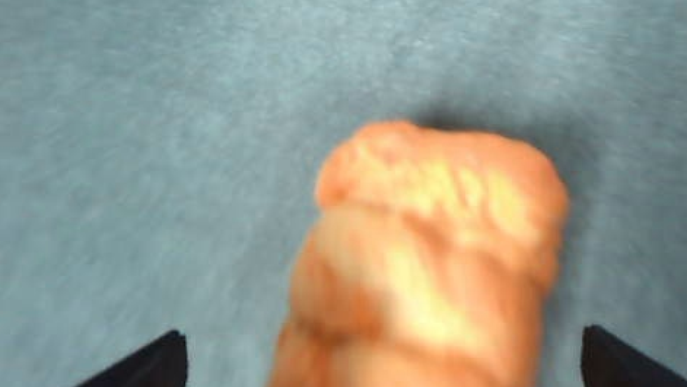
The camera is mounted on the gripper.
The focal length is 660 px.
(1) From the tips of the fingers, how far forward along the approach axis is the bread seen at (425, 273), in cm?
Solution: about 0.7 centimeters
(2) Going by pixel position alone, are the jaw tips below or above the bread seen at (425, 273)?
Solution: below
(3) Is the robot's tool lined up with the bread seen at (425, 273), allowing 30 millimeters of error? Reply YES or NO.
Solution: YES
